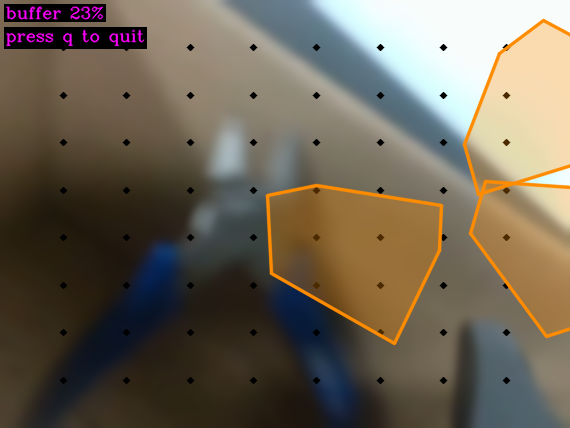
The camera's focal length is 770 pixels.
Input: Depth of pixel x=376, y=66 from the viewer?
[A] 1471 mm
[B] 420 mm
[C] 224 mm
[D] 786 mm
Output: B
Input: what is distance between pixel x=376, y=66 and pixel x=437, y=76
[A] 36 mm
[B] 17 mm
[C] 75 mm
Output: A
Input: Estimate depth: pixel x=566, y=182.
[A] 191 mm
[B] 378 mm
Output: B
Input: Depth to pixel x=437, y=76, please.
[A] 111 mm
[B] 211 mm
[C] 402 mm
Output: C
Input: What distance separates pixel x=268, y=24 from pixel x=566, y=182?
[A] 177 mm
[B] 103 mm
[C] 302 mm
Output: A
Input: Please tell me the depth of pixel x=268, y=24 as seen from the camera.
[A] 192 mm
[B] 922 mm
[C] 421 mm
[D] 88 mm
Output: C
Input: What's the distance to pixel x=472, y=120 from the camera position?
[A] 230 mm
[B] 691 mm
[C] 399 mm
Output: C
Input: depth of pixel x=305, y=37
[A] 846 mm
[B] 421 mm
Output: B
